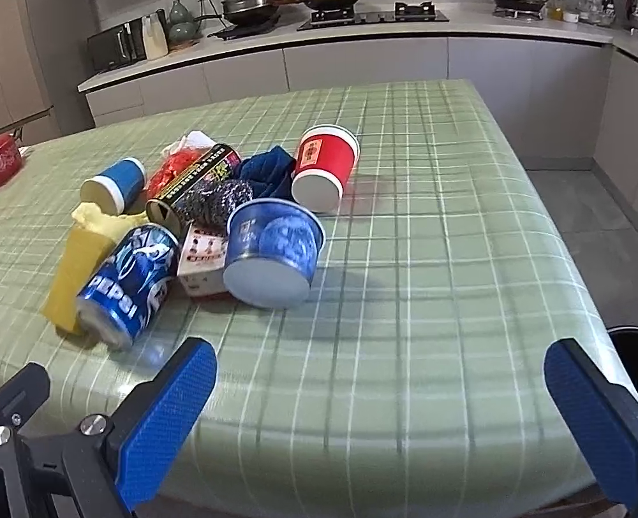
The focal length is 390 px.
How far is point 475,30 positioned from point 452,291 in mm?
1642

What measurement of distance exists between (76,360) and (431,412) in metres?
0.301

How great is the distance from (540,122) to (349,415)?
6.402 feet

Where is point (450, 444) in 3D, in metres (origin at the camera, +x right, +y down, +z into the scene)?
(0.075, 0.114, 0.210)

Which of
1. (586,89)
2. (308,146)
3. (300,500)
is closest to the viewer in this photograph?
(300,500)

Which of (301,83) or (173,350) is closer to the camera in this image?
(173,350)

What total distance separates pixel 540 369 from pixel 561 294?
7.7 centimetres

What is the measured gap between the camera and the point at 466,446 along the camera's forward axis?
0.207 meters

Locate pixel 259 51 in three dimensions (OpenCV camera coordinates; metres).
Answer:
(-0.307, -0.959, 1.651)

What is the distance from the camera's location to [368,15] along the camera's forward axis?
168.1 cm

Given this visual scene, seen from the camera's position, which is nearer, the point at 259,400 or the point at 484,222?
the point at 259,400

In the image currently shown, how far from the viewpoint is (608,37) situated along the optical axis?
4.173 feet

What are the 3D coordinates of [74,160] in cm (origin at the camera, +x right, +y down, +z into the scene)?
(-52.7, -19.1, 69.6)

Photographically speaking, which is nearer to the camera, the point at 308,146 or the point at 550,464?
the point at 550,464

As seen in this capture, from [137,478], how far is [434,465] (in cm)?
19.0

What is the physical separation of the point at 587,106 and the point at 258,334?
2.028m

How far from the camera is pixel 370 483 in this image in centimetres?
21.8

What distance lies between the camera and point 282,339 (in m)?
0.294

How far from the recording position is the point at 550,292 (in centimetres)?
27.5

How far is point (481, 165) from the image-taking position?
1.411ft

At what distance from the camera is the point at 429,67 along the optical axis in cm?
158.3

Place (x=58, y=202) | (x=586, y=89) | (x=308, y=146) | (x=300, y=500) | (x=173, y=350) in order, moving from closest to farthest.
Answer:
(x=300, y=500) < (x=173, y=350) < (x=308, y=146) < (x=58, y=202) < (x=586, y=89)

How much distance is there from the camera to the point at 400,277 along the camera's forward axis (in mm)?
321
